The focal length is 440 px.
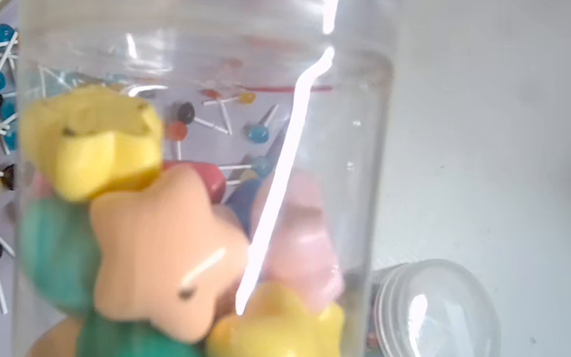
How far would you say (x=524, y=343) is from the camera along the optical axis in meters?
0.397

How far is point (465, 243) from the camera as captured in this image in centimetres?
40.5

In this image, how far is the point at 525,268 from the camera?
1.392 ft

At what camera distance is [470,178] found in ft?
1.417

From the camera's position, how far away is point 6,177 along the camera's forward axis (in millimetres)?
239

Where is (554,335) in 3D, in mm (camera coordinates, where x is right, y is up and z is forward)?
(208, -120, 414)

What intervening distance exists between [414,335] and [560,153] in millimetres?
360

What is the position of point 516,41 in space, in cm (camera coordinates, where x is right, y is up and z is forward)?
(22.8, 13.4, 52.8)

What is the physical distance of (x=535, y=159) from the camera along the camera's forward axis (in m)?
0.478

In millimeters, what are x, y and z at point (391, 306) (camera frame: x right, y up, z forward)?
(45, -55, 215)

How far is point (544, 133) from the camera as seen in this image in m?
0.496

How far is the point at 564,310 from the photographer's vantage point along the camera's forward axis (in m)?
0.428

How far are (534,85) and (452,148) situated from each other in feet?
0.467

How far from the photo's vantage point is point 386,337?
211 millimetres
